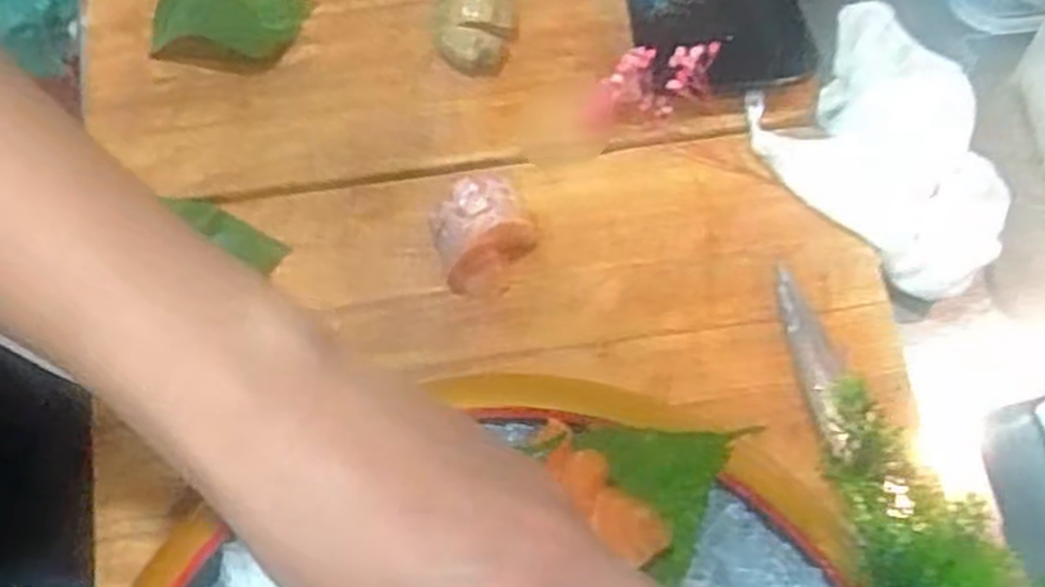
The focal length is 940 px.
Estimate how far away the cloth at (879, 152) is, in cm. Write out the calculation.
Edge pixels: (746, 96), (950, 299)
Physical span ~ 15.0 cm
Span in pixels = sqrt((950 - 746)**2 + (299 - 96)**2) = 288 px
Depth = focal length * physical span / span in pixels = 940 * 15.0 / 288 = 49.0 cm
